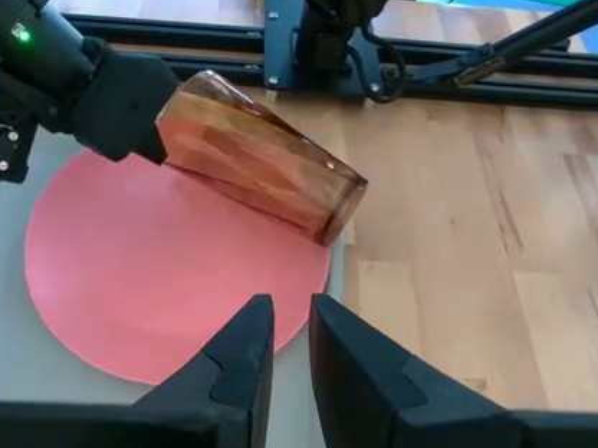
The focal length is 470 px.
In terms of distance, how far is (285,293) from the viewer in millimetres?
373

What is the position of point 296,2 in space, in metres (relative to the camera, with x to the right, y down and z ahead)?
(-0.004, -0.265, 0.563)

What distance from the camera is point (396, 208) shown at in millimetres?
459

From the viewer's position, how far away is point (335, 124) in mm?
505

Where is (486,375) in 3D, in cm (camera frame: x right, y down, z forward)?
(14.8, 12.1, 38.6)

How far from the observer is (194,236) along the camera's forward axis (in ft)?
1.289

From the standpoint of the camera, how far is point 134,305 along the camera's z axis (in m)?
0.351

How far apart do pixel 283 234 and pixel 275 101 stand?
17.7 centimetres

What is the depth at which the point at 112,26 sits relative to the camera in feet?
1.629

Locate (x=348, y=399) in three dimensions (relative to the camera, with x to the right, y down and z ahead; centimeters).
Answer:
(0.8, 2.9, 7.7)

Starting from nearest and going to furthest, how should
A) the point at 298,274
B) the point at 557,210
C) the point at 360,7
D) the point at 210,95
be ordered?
the point at 210,95, the point at 298,274, the point at 360,7, the point at 557,210

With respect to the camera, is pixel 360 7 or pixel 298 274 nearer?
pixel 298 274

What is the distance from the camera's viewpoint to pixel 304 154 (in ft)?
1.199

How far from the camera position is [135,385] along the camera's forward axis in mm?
324

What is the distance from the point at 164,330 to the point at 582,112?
1.747ft

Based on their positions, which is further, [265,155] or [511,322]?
[511,322]

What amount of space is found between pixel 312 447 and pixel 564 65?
52.0 cm

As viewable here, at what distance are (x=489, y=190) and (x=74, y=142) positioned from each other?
41.4cm

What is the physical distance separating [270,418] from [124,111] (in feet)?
0.767

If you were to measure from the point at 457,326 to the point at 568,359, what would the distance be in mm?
93

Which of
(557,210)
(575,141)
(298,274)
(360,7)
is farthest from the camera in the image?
(575,141)

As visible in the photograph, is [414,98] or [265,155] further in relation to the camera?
[414,98]

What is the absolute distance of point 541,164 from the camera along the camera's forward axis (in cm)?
52.3
